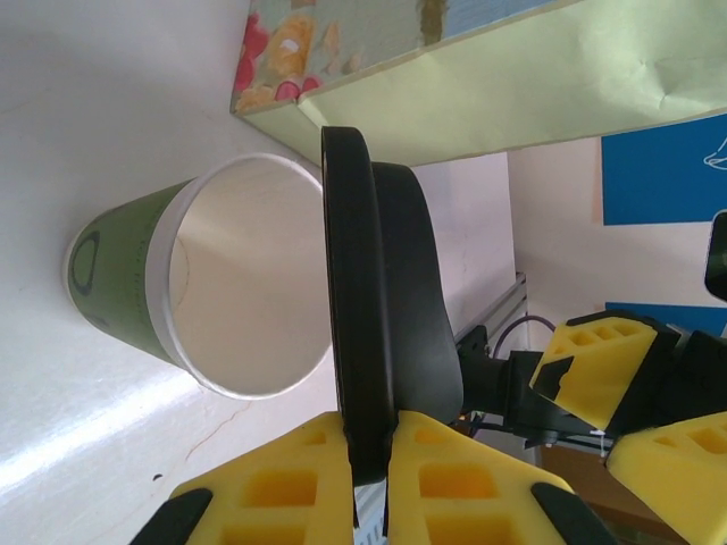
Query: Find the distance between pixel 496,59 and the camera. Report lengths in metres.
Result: Roughly 0.197 m.
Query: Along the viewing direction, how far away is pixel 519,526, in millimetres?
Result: Roughly 56 mm.
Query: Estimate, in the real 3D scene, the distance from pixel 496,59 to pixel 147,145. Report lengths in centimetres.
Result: Roughly 17.9 cm.
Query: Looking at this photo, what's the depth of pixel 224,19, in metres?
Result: Roughly 0.270 m.
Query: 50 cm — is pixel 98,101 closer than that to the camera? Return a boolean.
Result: True
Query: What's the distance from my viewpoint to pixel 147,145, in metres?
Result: Roughly 0.233 m.
